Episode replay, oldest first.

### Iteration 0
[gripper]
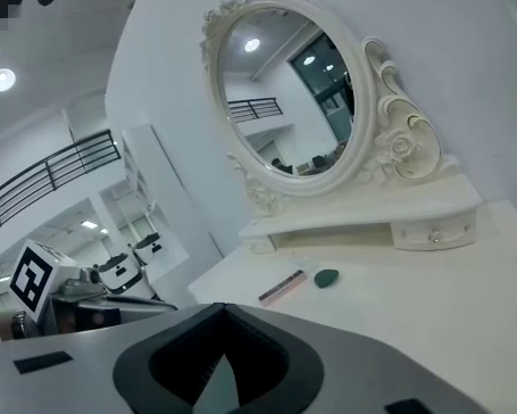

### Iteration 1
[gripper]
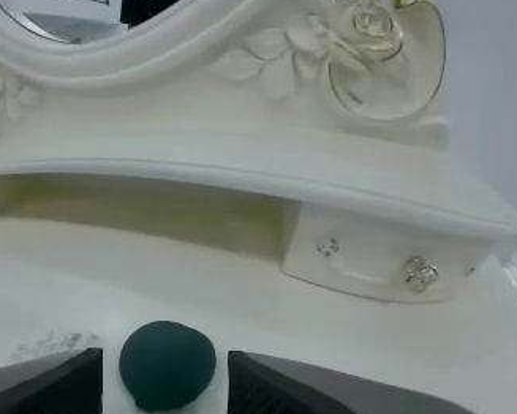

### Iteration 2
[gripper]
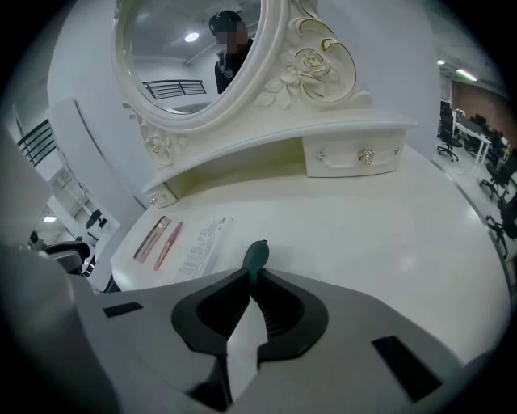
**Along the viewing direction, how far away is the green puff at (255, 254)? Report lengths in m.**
Depth: 0.109 m.

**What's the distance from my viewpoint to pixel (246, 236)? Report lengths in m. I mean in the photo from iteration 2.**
It's about 0.162 m away.

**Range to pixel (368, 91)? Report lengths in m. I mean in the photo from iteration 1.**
It's about 0.221 m away.

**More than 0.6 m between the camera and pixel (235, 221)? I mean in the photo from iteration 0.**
yes

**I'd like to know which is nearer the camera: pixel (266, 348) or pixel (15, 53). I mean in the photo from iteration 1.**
Pixel (266, 348) is closer.

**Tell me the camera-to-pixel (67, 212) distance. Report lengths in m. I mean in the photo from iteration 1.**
Estimated at 0.230 m.

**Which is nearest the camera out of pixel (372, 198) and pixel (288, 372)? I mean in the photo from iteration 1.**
That would be pixel (288, 372).

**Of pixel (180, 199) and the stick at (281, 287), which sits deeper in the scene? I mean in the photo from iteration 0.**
Pixel (180, 199) is further away.

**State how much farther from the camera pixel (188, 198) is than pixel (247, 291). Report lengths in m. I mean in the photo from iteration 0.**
Pixel (188, 198) is 0.833 m farther back.

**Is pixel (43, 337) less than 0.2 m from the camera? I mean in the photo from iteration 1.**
yes

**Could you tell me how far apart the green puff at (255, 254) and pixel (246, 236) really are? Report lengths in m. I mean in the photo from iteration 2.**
The distance is about 0.055 m.

